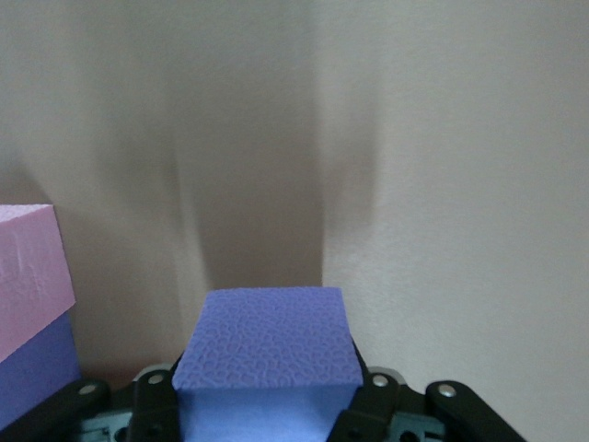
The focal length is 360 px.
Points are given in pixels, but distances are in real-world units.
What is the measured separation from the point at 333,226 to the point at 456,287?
0.078 metres

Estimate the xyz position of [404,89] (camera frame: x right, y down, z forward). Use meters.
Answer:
(0.051, -0.065, 0.170)

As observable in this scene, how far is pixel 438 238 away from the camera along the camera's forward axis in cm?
19.1

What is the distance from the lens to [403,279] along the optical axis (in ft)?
0.652

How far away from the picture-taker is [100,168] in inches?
7.38

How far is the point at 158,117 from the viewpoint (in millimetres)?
178

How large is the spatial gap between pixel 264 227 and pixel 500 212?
124mm

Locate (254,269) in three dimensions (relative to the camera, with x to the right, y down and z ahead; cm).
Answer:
(-2.4, 2.5, 20.1)

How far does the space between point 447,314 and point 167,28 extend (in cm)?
20.9

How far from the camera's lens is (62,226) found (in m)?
0.199

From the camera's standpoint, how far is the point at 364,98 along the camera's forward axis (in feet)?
0.562

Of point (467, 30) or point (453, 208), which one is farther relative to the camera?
point (453, 208)

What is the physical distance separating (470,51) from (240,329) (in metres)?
0.159

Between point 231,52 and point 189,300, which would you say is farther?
point 189,300

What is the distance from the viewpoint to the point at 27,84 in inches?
6.93

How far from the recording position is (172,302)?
21.0cm
